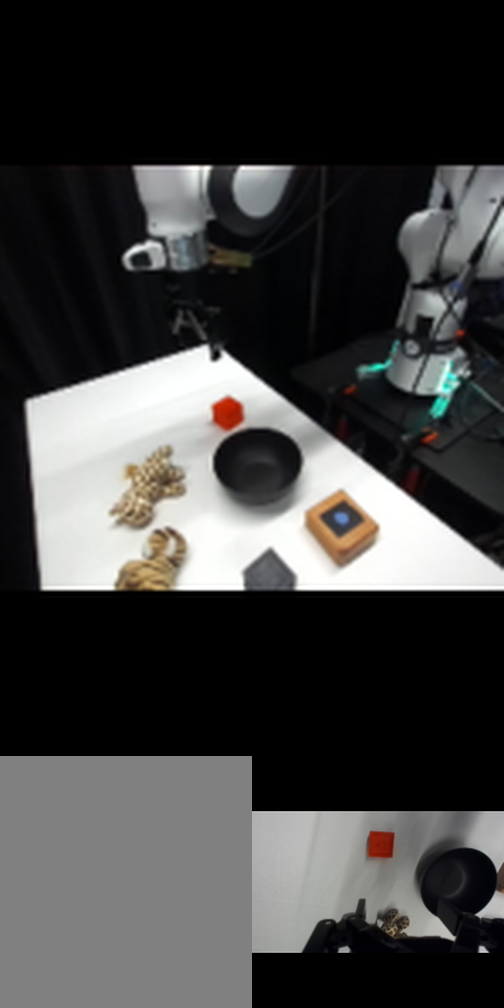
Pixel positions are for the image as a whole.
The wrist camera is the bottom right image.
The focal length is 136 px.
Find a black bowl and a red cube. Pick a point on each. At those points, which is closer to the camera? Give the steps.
Black bowl: at (458, 880), depth ≈ 37.1 cm
Red cube: at (380, 844), depth ≈ 30.5 cm
Compare the depths: 30.5 < 37.1
Closer: red cube
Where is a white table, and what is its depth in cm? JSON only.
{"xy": [303, 868], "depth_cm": 36.7}
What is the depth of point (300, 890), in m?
0.383
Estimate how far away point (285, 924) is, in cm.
40.9
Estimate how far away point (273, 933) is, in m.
0.417
